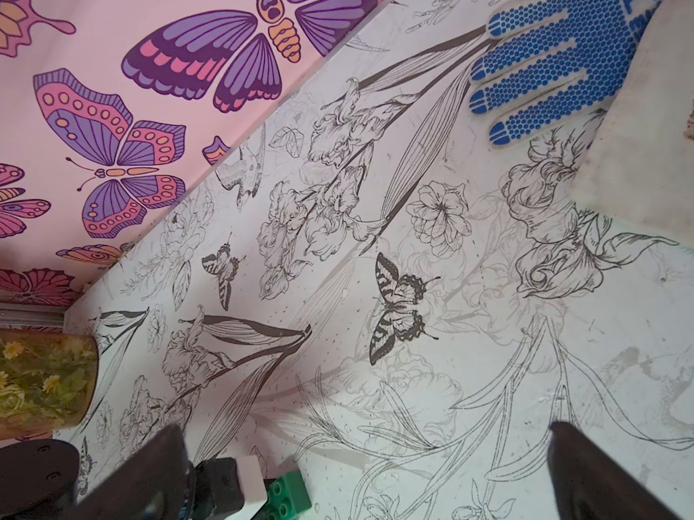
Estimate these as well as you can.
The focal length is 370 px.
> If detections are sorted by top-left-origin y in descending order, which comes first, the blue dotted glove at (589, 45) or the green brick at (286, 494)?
the green brick
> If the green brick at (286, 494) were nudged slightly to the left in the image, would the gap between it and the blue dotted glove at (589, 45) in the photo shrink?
no
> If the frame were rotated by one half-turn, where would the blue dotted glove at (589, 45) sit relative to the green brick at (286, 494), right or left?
left
